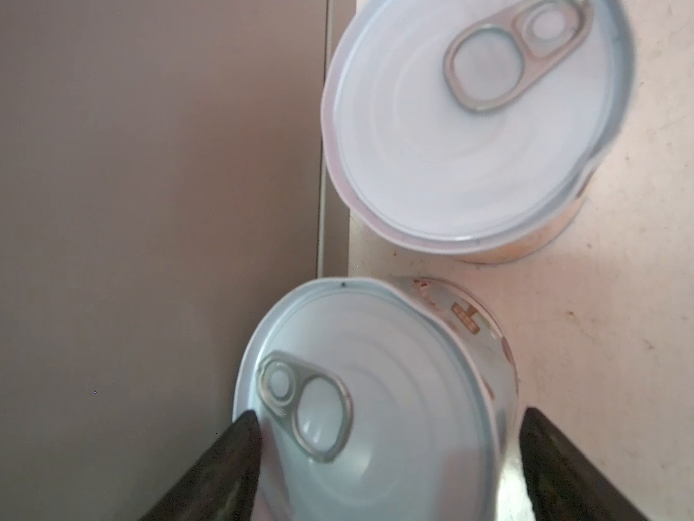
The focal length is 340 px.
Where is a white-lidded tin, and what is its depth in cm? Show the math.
Pixel: (480, 85)
Edge pixels: (348, 26), (604, 154)
Size in the image = sqrt((604 - 348)^2 + (154 - 26)^2) = 286 px
Physical size ≈ 7.3 cm
Depth = focal length * physical size / size in the image = 340 * 7.3 / 286 = 8.7 cm
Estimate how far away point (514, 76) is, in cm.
7.8
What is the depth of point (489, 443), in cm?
7.4
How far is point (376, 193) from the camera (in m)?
0.09
